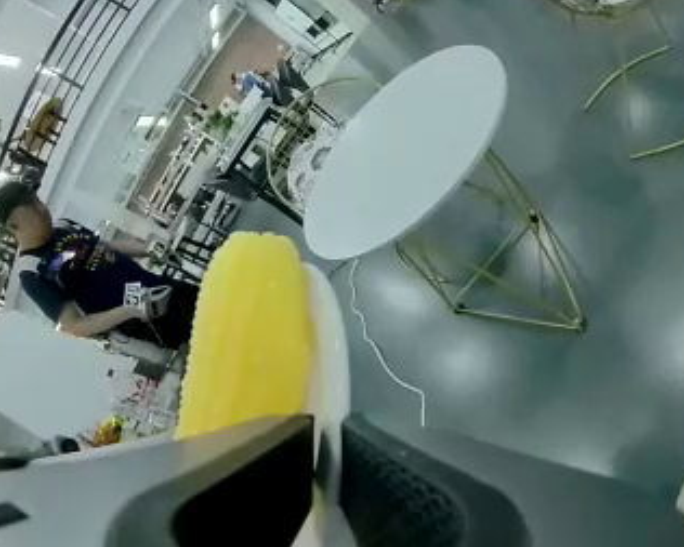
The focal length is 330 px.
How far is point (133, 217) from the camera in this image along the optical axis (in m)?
4.348

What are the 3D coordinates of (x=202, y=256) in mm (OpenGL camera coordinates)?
(-1375, 167, -3069)

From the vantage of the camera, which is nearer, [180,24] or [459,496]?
[459,496]

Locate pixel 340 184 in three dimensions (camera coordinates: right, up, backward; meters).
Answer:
(-0.002, 0.185, -0.666)

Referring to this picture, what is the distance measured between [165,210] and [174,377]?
4.023 meters

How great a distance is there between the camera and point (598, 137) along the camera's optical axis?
2.885 ft

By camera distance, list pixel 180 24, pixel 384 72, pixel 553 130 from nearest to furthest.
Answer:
pixel 553 130 → pixel 384 72 → pixel 180 24

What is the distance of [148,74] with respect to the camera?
3812mm

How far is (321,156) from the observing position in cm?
117.8

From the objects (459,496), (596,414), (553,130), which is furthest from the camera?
(553,130)

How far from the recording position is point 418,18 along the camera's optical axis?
2.738m

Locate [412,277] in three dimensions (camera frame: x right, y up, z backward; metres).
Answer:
(0.284, -0.018, -1.308)

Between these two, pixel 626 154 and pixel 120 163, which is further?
pixel 120 163

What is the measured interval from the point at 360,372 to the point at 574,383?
2.564 feet

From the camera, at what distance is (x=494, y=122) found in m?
0.380

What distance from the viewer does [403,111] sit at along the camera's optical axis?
0.596 m

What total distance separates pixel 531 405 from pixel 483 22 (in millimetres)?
2326

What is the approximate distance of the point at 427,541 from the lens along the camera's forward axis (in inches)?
2.52

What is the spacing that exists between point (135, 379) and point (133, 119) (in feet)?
14.356

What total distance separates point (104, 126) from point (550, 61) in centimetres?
500.5

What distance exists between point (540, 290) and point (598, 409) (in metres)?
0.364

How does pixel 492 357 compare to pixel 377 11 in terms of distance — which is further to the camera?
pixel 377 11

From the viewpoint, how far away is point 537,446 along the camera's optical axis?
0.689m
